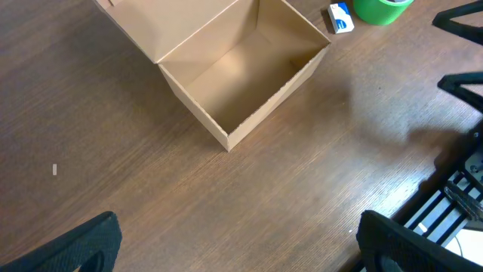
The lateral shift required before the jaws line up with the box @ column 237, row 50 is 0.9 cm left.
The fingertips would draw even with the box @ column 237, row 50 after a forward move of 38.2 cm.
